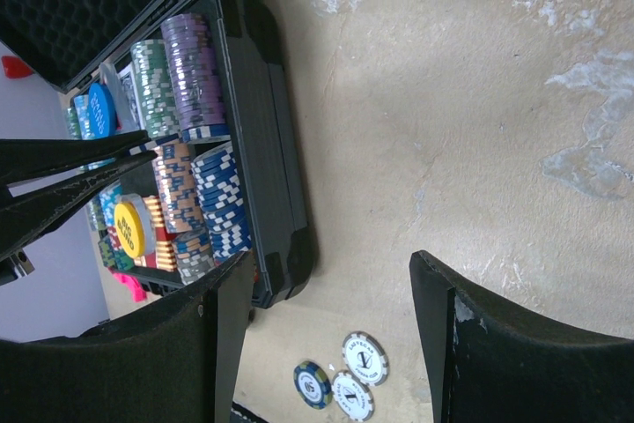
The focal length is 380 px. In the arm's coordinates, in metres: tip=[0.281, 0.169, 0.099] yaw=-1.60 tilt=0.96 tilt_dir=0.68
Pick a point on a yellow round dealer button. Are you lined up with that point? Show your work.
Yellow round dealer button: pixel (129, 229)
Where the gripper would land, going straight down: (440, 218)
Gap right in the image ~ -0.244 m
Gap up in the image ~ -0.035 m
Image right, in the arm's axes = (cos(yaw), sin(yaw)) = (cos(-1.60), sin(-1.60)) = (-0.029, -1.000)
Image up, in the arm's axes = (-sin(yaw), cos(yaw)) = (1.000, -0.029)
Move = gap right * image right + gap up * image up = -0.244 * (-0.029, -1.000) + (-0.035) * (1.000, -0.029) = (-0.028, 0.245) m
Goal = tip + move = (0.281, 0.169) + (-0.028, 0.245) = (0.253, 0.414) m
Distance to move = sqrt((-0.028)**2 + 0.245**2) = 0.247 m
Lined up (within 0.02 m)? 0.247 >= 0.02, so no
